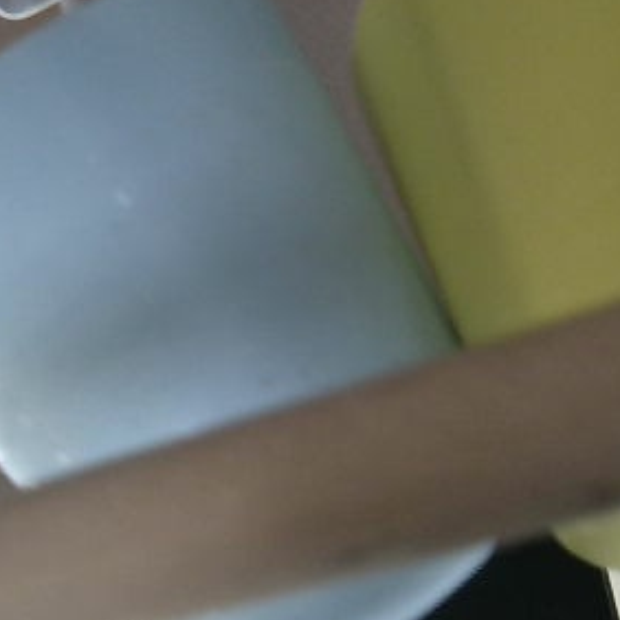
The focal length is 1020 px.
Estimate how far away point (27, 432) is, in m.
0.129
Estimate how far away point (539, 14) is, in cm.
11.9
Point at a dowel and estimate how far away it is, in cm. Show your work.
Pixel: (570, 418)
Edges: (248, 422), (299, 584)
Apparent size = √((299 - 248)² + (584 - 422)²) = 170 px
Physical size ≈ 1.1 cm
Distance = focal length · physical size / apparent size = 1020 · 1.1 / 170 = 6.6 cm
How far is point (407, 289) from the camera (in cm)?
13.3
